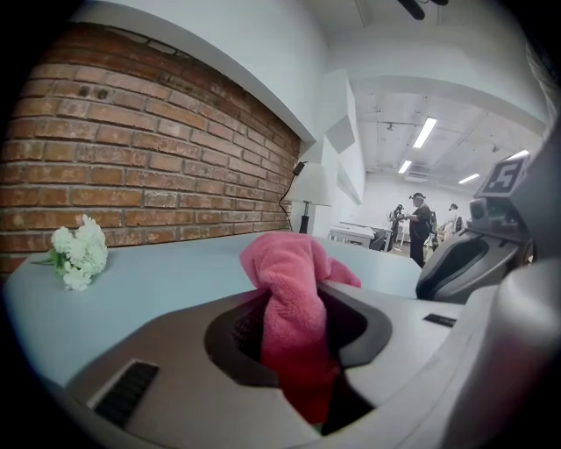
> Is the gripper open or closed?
Closed on something soft.
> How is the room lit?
Brightly, with ceiling lights on.
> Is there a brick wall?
Yes, there is a brick wall on the left.
> Depth of the pink cloth at (289,272) from the viewer, in centimeters? Just the number.
7.9
